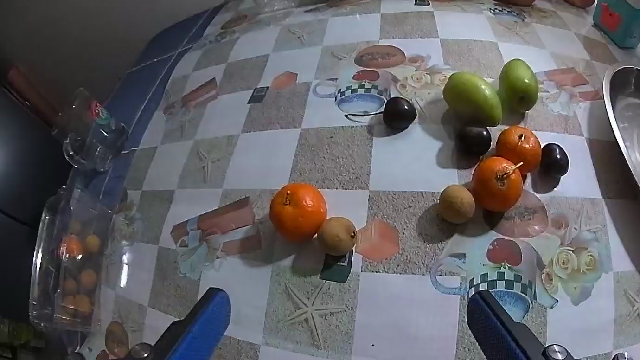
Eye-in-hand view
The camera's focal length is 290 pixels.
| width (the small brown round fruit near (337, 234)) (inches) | 1.0 |
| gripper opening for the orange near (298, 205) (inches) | 1.5 |
